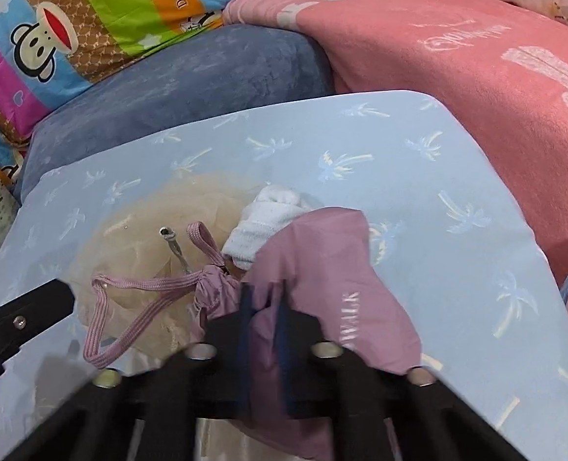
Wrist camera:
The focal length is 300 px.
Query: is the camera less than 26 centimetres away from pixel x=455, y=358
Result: yes
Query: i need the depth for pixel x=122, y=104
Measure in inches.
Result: 20.1 inches
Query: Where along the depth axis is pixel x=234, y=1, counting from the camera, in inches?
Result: 28.8 inches
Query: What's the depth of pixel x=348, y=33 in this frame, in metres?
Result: 0.449 metres
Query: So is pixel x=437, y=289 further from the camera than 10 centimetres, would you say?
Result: yes
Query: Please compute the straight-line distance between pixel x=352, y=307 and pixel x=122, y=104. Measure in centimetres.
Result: 59.7 centimetres
